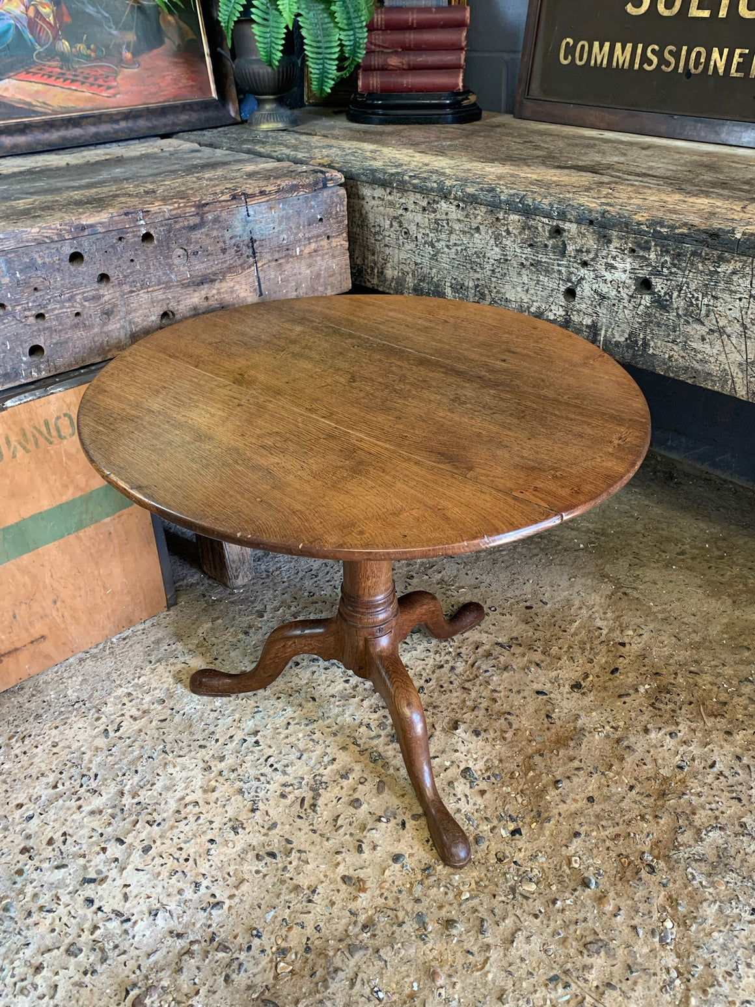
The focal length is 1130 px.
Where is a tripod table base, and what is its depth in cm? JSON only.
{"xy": [377, 663], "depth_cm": 190.1}
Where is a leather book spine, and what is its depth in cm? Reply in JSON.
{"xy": [409, 81], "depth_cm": 262.6}
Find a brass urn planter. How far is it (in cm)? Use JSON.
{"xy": [263, 79], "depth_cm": 257.0}
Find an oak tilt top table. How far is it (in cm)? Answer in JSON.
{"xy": [364, 460], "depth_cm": 156.9}
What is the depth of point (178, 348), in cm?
185.2
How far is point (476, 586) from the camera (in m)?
2.315
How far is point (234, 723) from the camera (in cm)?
200.5
